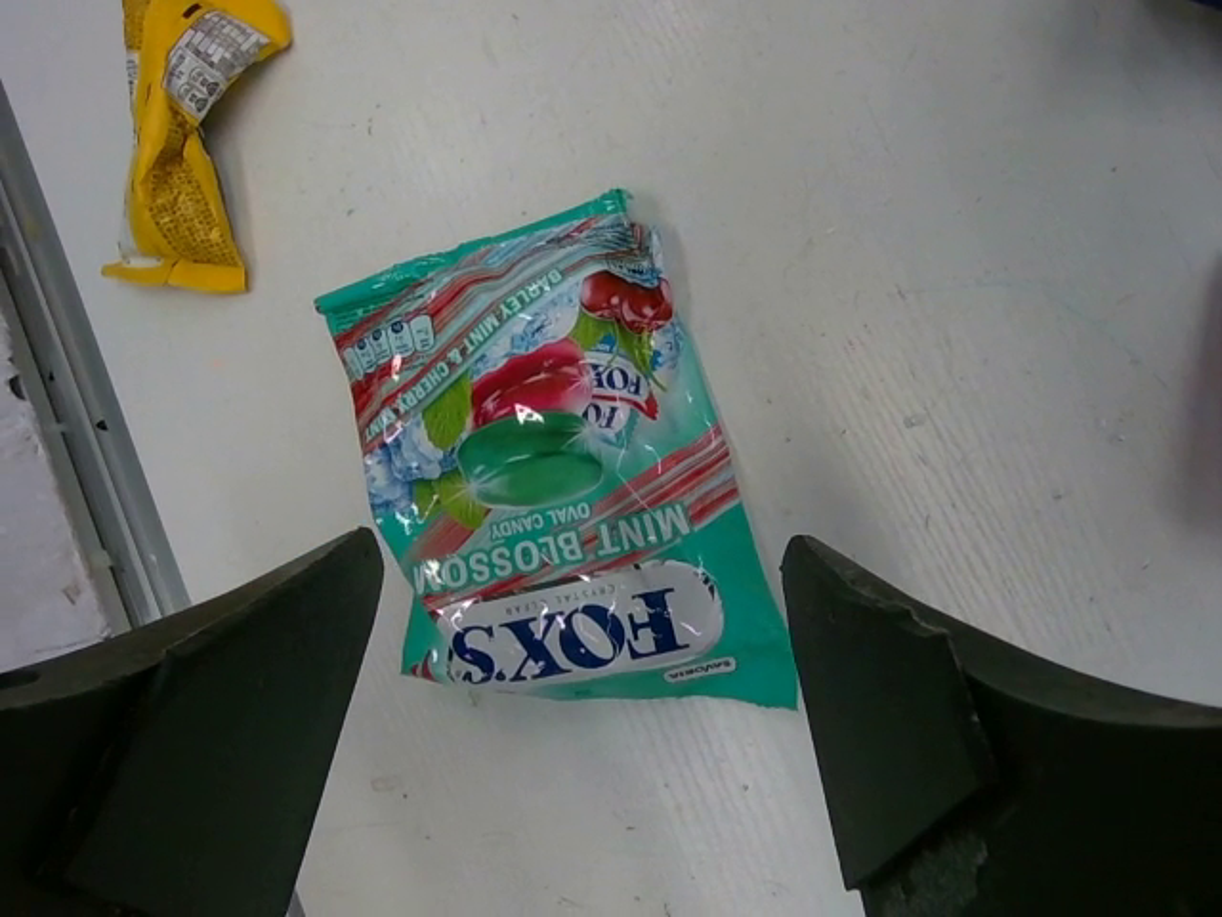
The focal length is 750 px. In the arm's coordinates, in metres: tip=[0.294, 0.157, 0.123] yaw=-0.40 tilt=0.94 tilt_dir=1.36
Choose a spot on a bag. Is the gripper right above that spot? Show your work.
Bag: at (548, 476)
Spot straight below the gripper: (655, 533)
Offset right in the picture ≈ -0.035 m
Offset up in the picture ≈ 0.017 m
Picture right, in the arm's axes = (cos(yaw), sin(yaw)) = (cos(-0.40), sin(-0.40)) = (0.921, -0.389)
Picture up, in the arm's axes = (-sin(yaw), cos(yaw)) = (0.389, 0.921)
Move = offset right × picture right + offset up × picture up = -0.035 × (0.921, -0.389) + 0.017 × (0.389, 0.921) = (-0.026, 0.029) m
Target = tip + move = (0.294, 0.157) + (-0.026, 0.029) = (0.268, 0.186) m
Length of the move = √((-0.026)² + 0.029²) = 0.039 m
Lined up (within 0.02 m)? 0.039 ≥ 0.02, so no
